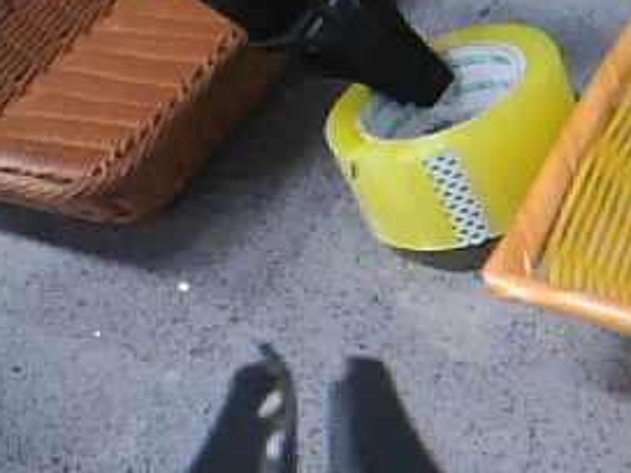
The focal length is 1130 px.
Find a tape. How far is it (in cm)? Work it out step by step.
Pixel: (453, 131)
Edge pixels: (354, 194), (572, 85)
Size in the image = √((572 − 354)² + (194 − 85)²) = 244 px
Actual size ≈ 10.6 cm
Depth = focal length × actual size ÷ size in the image = 1130 × 10.6 ÷ 244 = 49.1 cm
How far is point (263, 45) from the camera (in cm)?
50.4
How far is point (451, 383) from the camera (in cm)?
45.8
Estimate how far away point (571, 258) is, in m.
0.419
